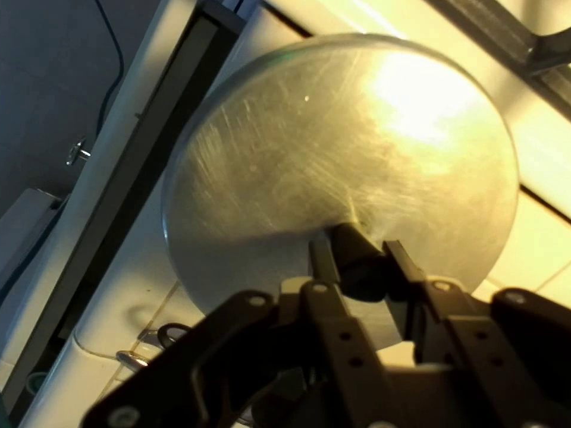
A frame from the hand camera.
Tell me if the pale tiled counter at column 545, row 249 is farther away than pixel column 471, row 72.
Yes.
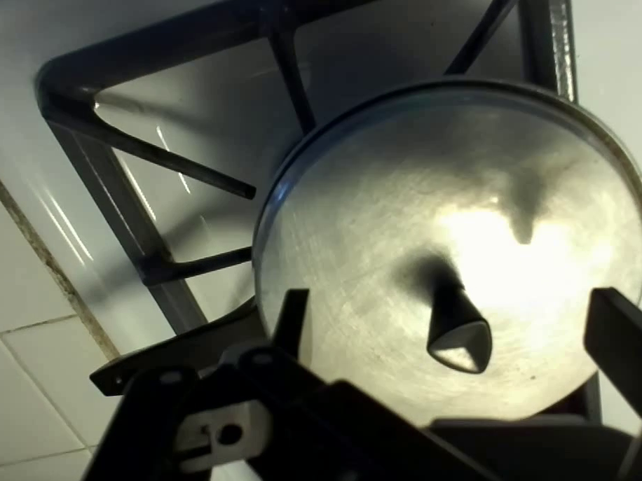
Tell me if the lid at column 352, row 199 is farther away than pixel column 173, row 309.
No.
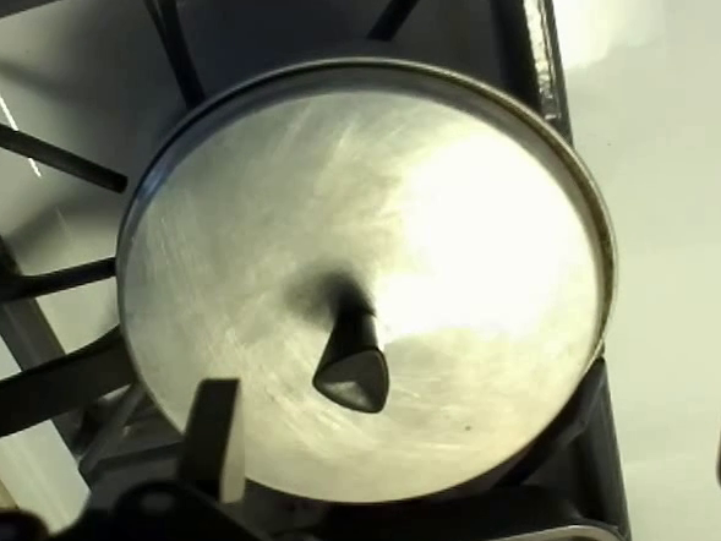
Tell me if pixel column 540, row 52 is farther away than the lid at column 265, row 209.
Yes.
